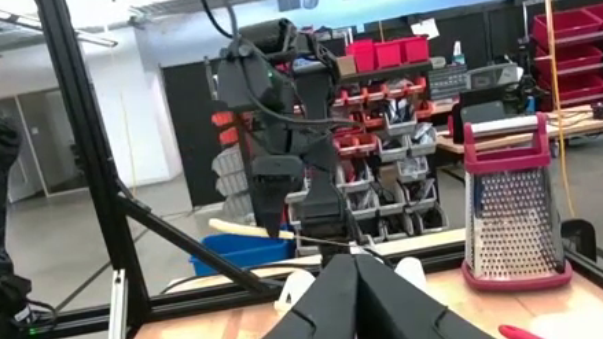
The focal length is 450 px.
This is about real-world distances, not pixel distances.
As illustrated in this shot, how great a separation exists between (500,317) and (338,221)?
0.28 metres

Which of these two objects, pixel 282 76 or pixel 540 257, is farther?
pixel 540 257

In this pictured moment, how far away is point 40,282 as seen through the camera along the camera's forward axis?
331.8 centimetres

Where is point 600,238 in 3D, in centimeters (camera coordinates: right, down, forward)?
(181.8, 41.6, 264.0)

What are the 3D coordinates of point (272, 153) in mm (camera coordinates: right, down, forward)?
(-36, -20, 563)

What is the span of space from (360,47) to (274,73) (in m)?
1.86

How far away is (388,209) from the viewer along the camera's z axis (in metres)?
2.37

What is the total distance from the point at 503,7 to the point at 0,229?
5.12 meters

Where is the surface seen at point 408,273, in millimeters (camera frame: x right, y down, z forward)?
(150, 146, 612)

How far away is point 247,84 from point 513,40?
5.02 meters

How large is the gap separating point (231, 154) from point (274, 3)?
3005 millimetres

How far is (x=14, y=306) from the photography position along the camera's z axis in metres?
0.78

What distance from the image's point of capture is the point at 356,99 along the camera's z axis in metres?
2.29

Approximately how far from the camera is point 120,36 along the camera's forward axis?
510.1 centimetres

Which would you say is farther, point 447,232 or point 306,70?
point 447,232

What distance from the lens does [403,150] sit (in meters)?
2.31

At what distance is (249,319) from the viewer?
2.370ft

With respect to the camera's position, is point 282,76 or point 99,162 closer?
point 282,76

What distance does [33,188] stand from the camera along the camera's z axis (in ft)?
17.15

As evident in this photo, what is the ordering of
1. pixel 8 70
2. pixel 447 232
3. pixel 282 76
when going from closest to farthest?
pixel 282 76
pixel 447 232
pixel 8 70

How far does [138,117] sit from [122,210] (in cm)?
474.7

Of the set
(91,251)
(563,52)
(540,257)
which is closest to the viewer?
(540,257)

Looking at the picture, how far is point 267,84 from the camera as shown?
1.645 ft
